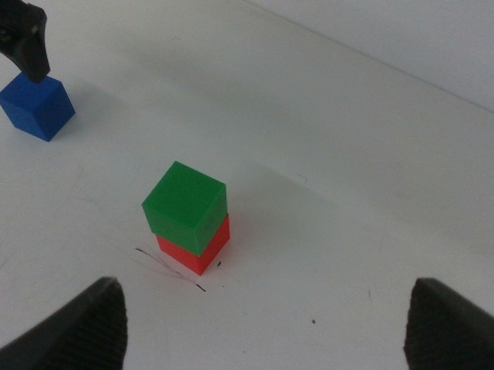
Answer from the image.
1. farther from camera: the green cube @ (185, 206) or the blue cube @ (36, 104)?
the blue cube
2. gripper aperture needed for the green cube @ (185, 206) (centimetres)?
6.6 centimetres
